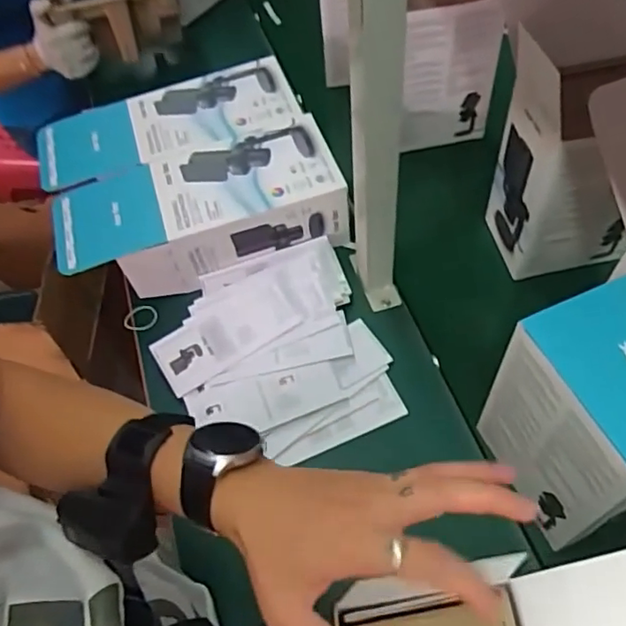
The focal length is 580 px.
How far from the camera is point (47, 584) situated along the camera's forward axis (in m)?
0.35

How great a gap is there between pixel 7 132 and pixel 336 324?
103.3cm

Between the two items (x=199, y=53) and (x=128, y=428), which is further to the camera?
(x=199, y=53)

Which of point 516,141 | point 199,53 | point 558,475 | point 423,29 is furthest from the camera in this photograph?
point 199,53

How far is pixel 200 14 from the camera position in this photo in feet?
4.00

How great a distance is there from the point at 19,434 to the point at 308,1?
1.02 m

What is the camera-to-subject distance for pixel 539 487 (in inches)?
22.28

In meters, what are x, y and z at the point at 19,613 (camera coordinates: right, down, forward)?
(-0.163, 0.167, 0.324)

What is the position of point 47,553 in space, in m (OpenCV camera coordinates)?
(-0.175, 0.158, 0.382)

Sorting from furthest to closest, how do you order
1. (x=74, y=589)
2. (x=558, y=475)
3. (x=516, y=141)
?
(x=516, y=141) > (x=558, y=475) > (x=74, y=589)

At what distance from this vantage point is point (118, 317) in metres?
1.24

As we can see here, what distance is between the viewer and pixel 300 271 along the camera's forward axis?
76.1 cm

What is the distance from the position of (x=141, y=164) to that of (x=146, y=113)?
0.11m

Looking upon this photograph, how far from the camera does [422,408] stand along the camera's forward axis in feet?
2.24

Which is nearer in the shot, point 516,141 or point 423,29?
point 516,141

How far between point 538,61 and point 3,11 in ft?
2.96

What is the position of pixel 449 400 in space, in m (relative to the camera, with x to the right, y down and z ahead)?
(0.163, 0.105, 0.693)

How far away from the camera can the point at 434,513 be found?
1.060ft

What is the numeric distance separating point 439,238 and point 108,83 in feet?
2.13

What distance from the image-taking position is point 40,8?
943 millimetres

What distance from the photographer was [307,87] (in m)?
1.07

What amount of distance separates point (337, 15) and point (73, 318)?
0.81m
